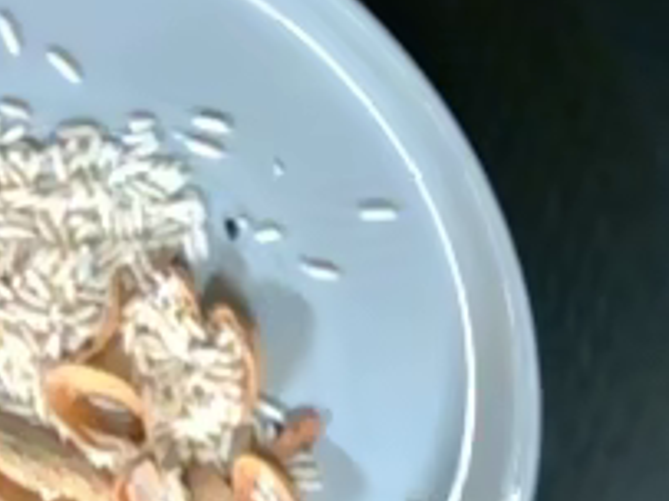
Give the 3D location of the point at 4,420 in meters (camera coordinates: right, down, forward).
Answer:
(-0.059, 0.031, 0.196)

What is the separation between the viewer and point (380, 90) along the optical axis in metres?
0.177

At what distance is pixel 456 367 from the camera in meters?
0.190

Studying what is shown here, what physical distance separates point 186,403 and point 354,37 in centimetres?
7.2

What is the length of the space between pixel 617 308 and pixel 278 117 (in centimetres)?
6.8

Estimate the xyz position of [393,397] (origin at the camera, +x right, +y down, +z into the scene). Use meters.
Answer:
(0.011, 0.027, 0.193)

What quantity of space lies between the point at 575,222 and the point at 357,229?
3.8 cm

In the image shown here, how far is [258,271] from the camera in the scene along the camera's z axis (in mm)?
193

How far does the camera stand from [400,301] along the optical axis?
18.9 centimetres

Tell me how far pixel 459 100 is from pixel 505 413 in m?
0.054

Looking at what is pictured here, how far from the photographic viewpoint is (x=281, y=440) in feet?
0.645

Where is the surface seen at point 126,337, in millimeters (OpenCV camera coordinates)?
(-37, 16, 195)

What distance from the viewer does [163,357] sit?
7.65 inches

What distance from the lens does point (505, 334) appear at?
0.175m

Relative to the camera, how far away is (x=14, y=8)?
0.633ft

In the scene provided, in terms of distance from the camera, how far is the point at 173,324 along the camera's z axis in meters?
0.194
